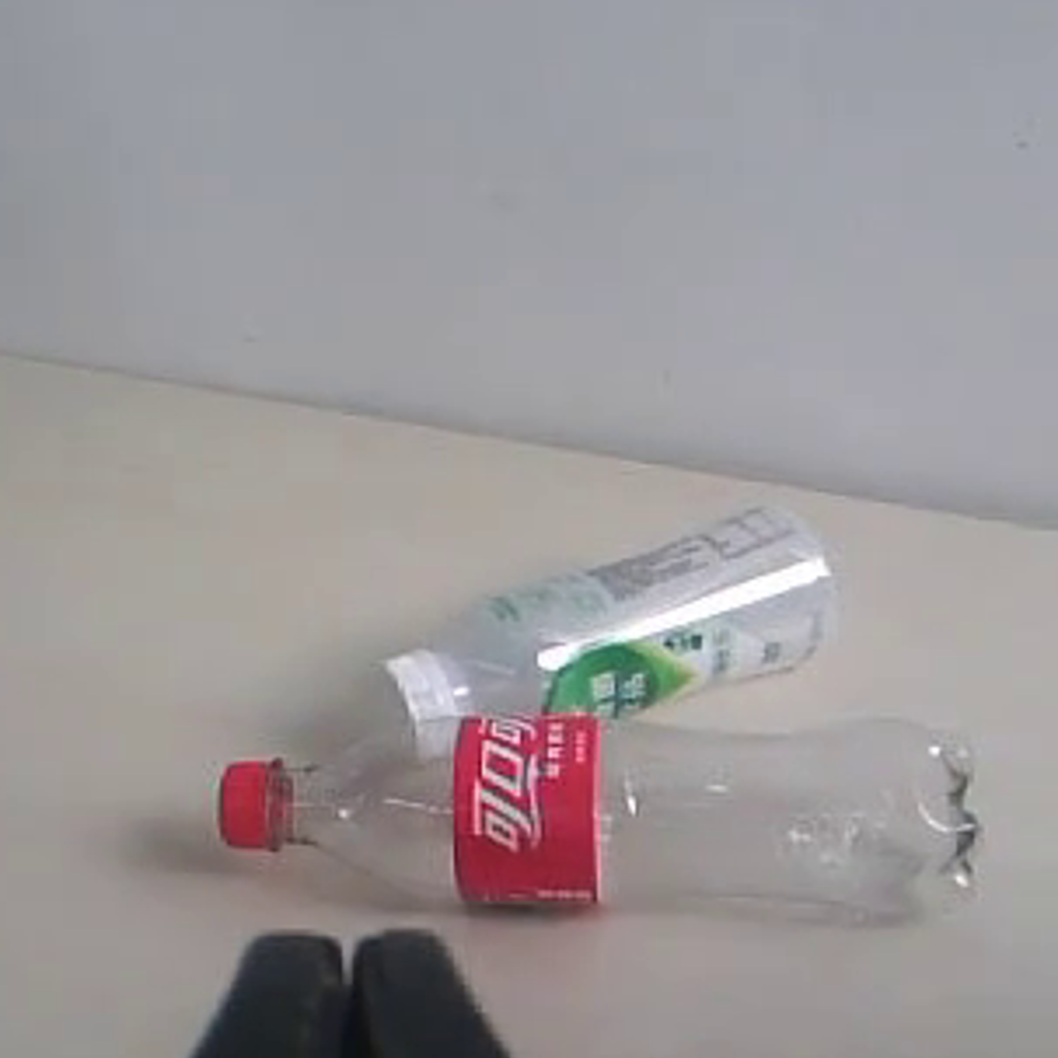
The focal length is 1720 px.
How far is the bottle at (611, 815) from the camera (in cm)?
56.8
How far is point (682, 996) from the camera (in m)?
0.539
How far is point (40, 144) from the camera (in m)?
0.975
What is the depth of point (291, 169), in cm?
88.9
